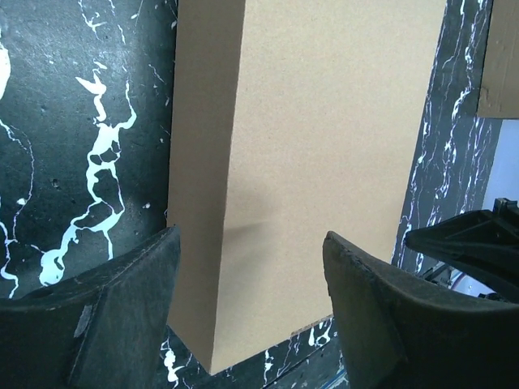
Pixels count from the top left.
> lateral delta fingertips to the cardboard at 298,107
[A] left by 2.3 centimetres [B] right by 2.3 centimetres
B
> How far does the hand need to go straight ahead to be even with the cardboard at 298,107?
[A] 11.0 centimetres [B] 5.4 centimetres [C] 22.4 centimetres
B
